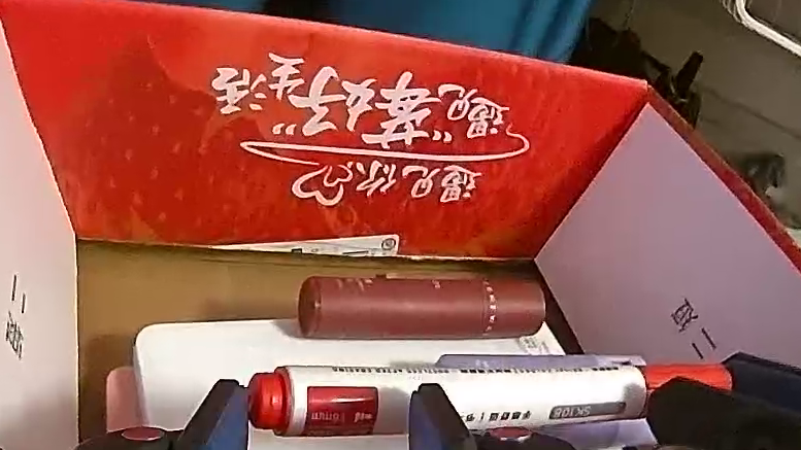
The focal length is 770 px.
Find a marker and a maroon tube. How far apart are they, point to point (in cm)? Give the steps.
Marker: at (495, 397), depth ≈ 16.5 cm
Maroon tube: at (423, 305), depth ≈ 29.4 cm
Gap across the image ≈ 0.6 cm
Depth gap = 29.4 − 16.5 = 12.9 cm
Total distance = √(gap across the image² + depth gap²) = √(0.6² + 12.9²) = 12.9 cm
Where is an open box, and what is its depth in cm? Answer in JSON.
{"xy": [340, 119], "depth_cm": 32.9}
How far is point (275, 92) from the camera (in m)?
0.315
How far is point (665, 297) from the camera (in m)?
0.321
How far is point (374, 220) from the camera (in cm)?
36.6
